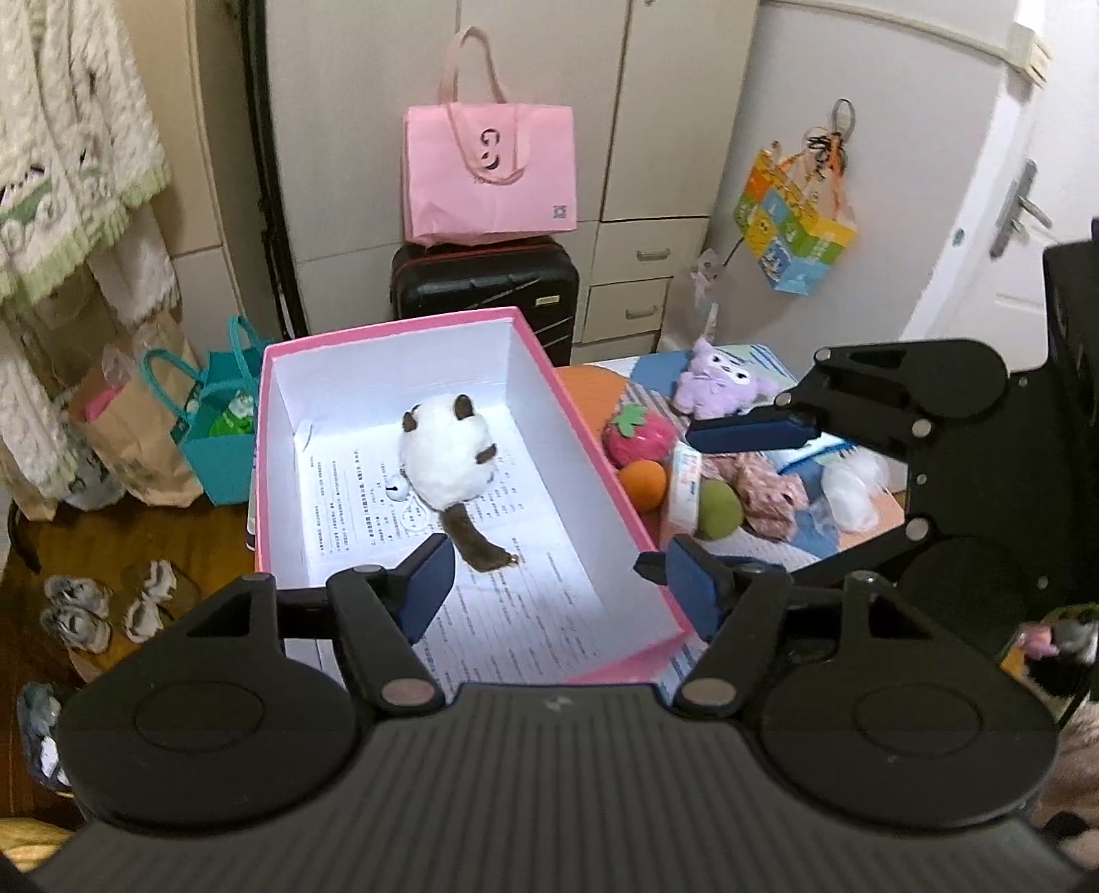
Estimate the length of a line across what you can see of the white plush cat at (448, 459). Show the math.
Real size ≈ 12.4 cm
Opposite edges: (437, 396), (467, 564)
Size in pixels = sqrt((467 - 437)^2 + (564 - 396)^2) = 171 px
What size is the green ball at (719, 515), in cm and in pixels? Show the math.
Real size ≈ 4.7 cm
Opposite edges: (717, 540), (723, 480)
Size in pixels = sqrt((723 - 717)^2 + (540 - 480)^2) = 60 px
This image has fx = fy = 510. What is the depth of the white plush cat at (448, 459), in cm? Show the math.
Depth = focal length * real size / size in pixels = 510 * 12.4 / 171 = 37.0 cm
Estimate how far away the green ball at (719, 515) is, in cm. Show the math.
Depth = focal length * real size / size in pixels = 510 * 4.7 / 60 = 40.0 cm
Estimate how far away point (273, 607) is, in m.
0.077
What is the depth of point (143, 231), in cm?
73.0
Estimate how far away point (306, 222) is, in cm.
86.3
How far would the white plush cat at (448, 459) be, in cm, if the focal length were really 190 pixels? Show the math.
Depth = focal length * real size / size in pixels = 190 * 12.4 / 171 = 13.8 cm
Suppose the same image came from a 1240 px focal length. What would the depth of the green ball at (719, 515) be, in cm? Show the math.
Depth = focal length * real size / size in pixels = 1240 * 4.7 / 60 = 97.1 cm
